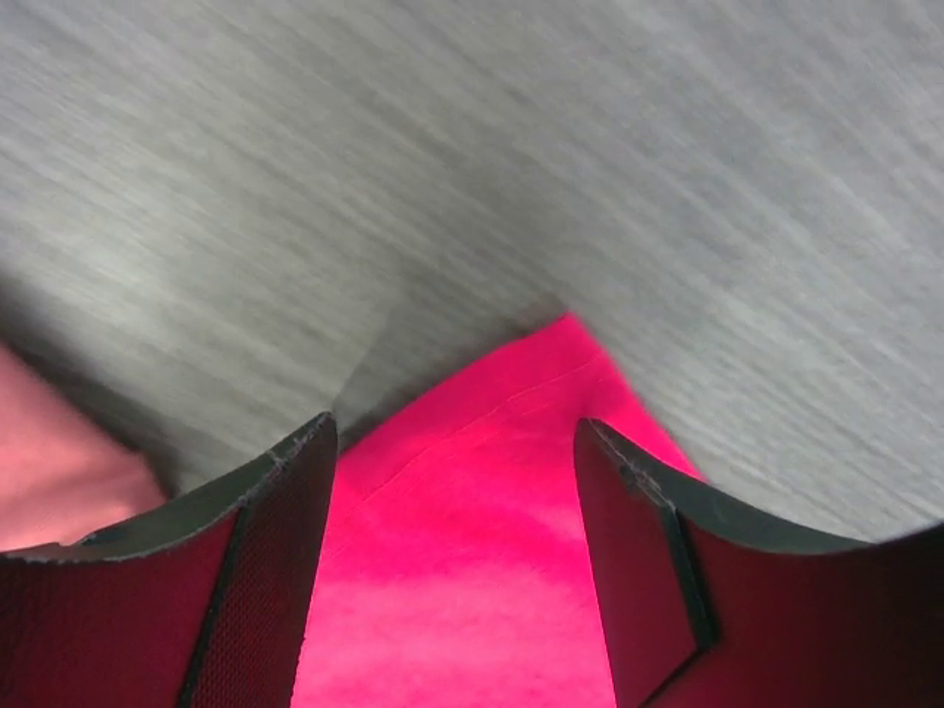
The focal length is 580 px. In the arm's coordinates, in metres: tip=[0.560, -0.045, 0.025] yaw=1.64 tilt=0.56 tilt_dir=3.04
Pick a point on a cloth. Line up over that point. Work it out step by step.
Cloth: at (453, 598)
Going straight down, the gripper lands at: (458, 421)
Offset right in the image ≈ -0.001 m
Offset up in the image ≈ -0.059 m
Image right, in the arm's axes = (cos(yaw), sin(yaw)) = (cos(1.64), sin(1.64)) = (-0.069, 0.998)
Image up, in the arm's axes = (-sin(yaw), cos(yaw)) = (-0.998, -0.069)
Move = offset right · image right + offset up · image up = -0.001 · (-0.069, 0.998) + (-0.059) · (-0.998, -0.069) = (0.059, 0.003) m
New position = tip + move = (0.560, -0.045) + (0.059, 0.003) = (0.619, -0.042) m
Distance to move = √(0.059² + 0.003²) = 0.059 m
Lined up before moving (within 0.02 m)? 0.059 ≥ 0.02, so no
